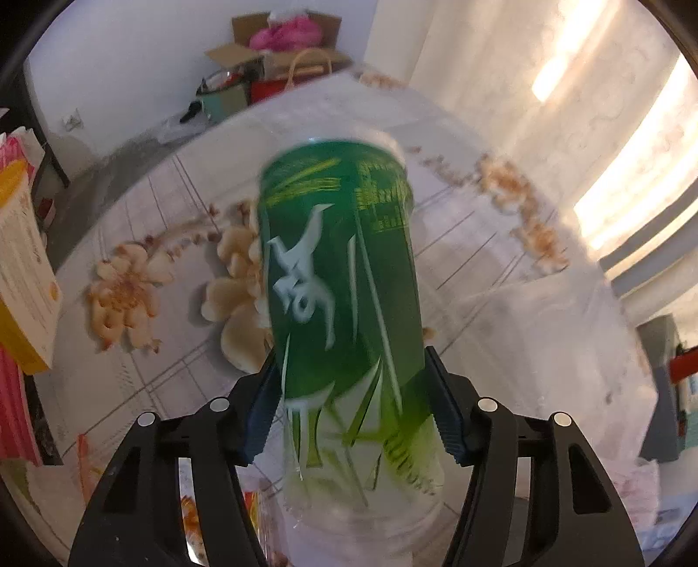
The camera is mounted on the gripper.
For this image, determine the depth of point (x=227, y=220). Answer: Roughly 18.3 centimetres.
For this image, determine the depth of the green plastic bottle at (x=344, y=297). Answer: Roughly 8.5 centimetres.
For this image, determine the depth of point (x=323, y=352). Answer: Roughly 8.3 centimetres.
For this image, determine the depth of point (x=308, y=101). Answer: Roughly 27.0 centimetres.
